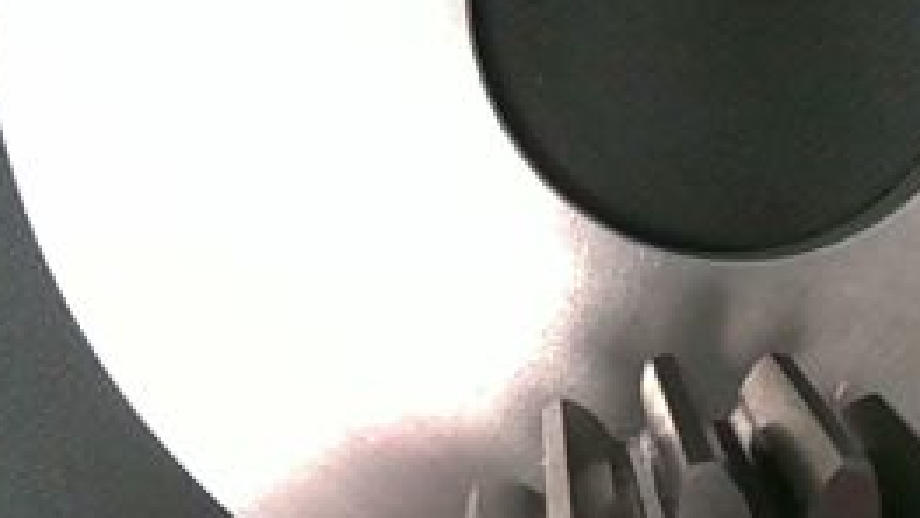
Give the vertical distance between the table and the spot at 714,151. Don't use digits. zero inches
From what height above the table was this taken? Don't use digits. five inches
